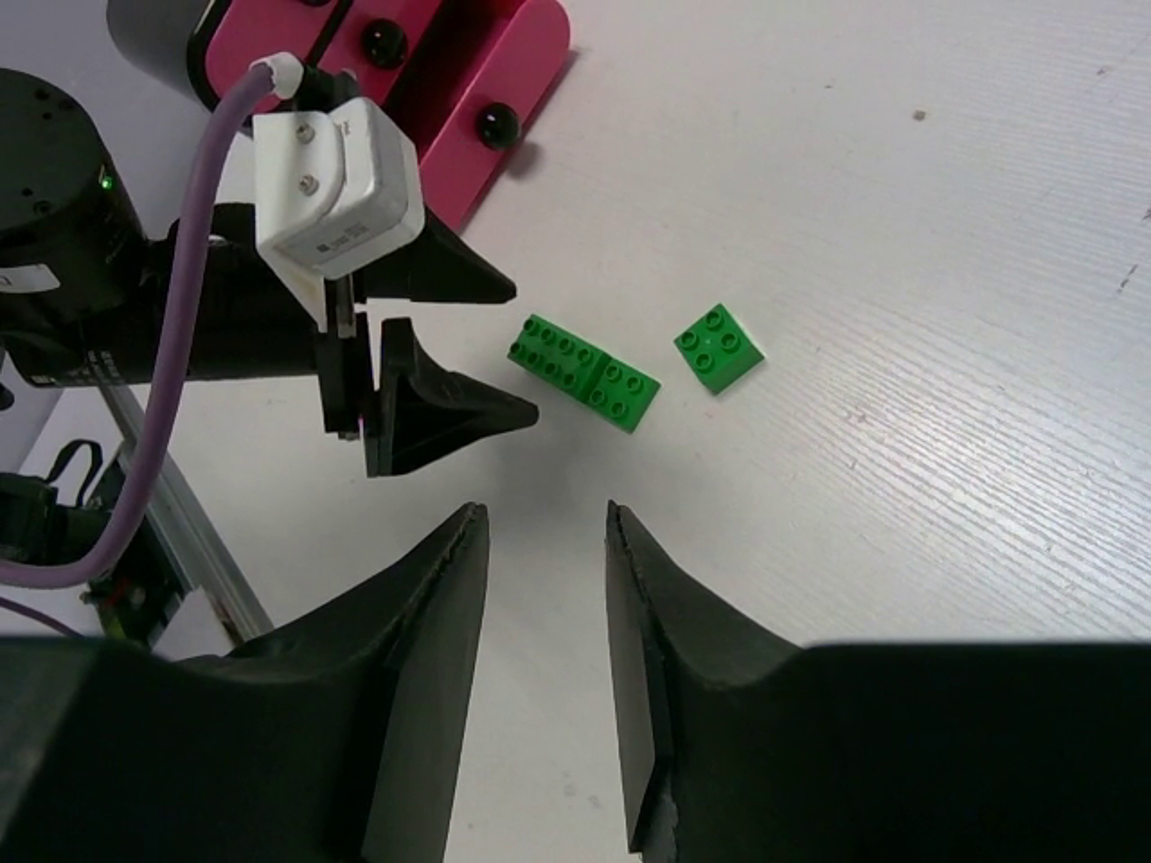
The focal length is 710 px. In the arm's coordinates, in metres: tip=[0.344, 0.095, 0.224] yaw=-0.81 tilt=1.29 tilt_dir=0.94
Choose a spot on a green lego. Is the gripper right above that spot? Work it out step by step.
Green lego: pixel (716, 349)
Going straight down, the gripper lands at: (806, 616)
Gap right in the picture ≈ -0.025 m
Gap up in the picture ≈ 0.130 m
Picture right, in the arm's axes = (cos(yaw), sin(yaw)) = (cos(-0.81), sin(-0.81)) = (0.689, -0.724)
Picture up, in the arm's axes = (-sin(yaw), cos(yaw)) = (0.724, 0.689)
Move = gap right × picture right + gap up × picture up = -0.025 × (0.689, -0.724) + 0.130 × (0.724, 0.689) = (0.077, 0.108) m
Target = tip + move = (0.344, 0.095) + (0.077, 0.108) = (0.421, 0.203) m
Distance to move = √(0.077² + 0.108²) = 0.133 m
Lined up (within 0.02 m)? 0.133 ≥ 0.02, so no
